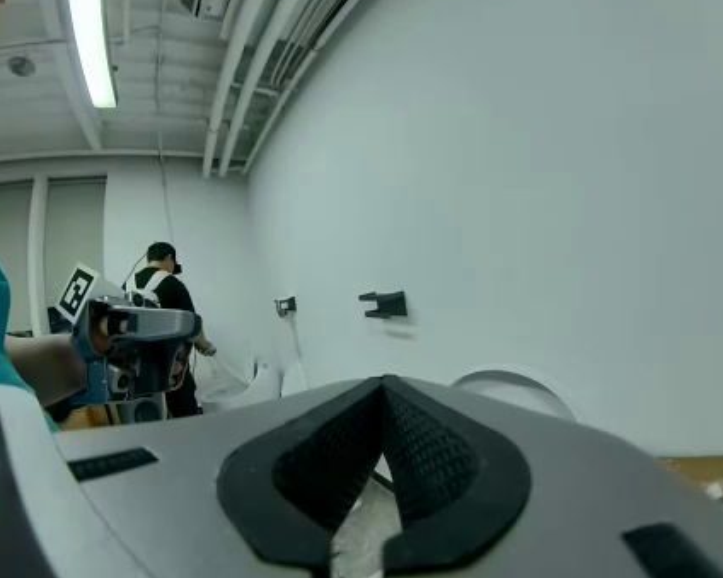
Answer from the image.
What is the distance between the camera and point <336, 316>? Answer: ~137.5 cm
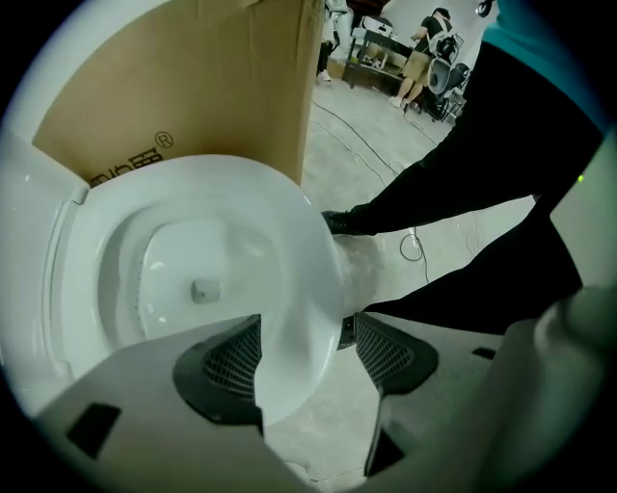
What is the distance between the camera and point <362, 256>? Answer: ~60.4 cm
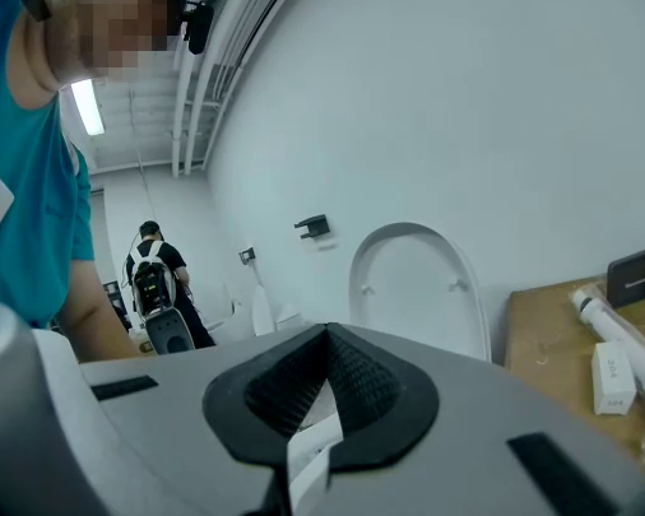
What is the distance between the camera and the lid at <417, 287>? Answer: ~46.8 cm
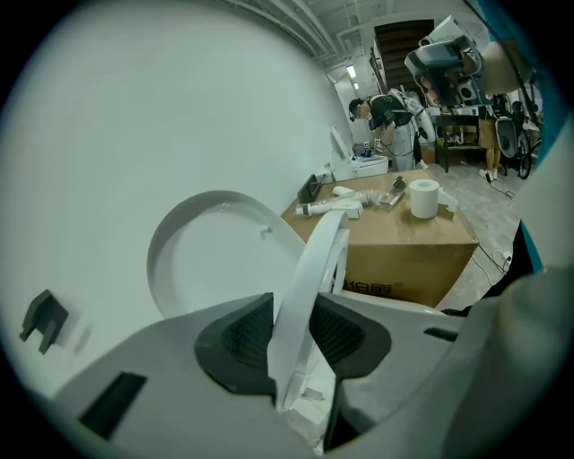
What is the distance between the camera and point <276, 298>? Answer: ~34.7 cm
